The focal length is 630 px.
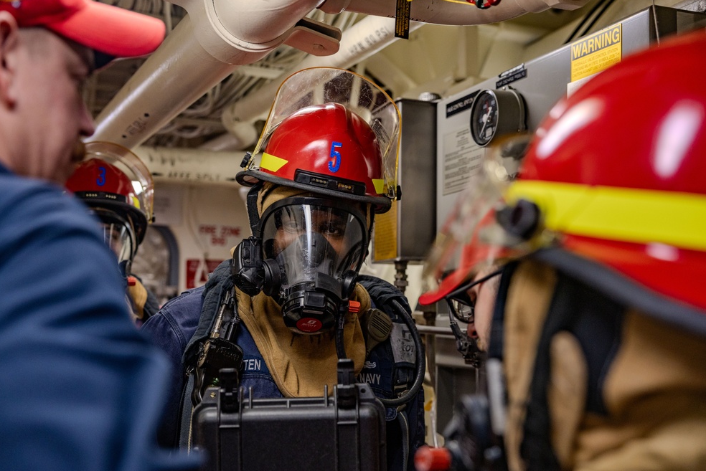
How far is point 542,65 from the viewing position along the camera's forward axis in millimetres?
2177

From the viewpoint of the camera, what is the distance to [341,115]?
2.12m

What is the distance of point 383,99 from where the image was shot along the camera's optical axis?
2.33 meters

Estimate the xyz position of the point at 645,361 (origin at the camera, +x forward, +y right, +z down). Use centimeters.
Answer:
(72, 34, 14)

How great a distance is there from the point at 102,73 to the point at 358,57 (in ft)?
10.4

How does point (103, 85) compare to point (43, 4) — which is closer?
point (43, 4)

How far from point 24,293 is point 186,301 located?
1437 millimetres

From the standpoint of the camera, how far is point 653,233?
0.71 meters

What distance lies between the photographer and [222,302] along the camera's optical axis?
1942mm

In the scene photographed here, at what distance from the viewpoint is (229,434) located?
5.04ft

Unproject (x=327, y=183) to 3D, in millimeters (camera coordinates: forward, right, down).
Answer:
(1940, -78, -161)

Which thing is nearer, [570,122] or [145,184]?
[570,122]

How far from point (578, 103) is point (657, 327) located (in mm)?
309

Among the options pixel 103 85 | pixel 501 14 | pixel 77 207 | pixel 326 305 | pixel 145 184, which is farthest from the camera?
pixel 103 85

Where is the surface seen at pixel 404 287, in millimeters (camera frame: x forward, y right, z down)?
(2989, 243, 245)

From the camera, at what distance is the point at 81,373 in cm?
60

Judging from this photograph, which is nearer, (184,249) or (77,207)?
(77,207)

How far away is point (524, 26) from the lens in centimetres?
407

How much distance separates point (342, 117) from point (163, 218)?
601 cm

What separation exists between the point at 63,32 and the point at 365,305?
1.45 m

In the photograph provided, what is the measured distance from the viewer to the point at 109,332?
64 cm

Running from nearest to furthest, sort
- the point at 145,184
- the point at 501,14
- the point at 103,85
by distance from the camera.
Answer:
the point at 501,14
the point at 145,184
the point at 103,85

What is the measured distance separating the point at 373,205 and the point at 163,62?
1454 mm
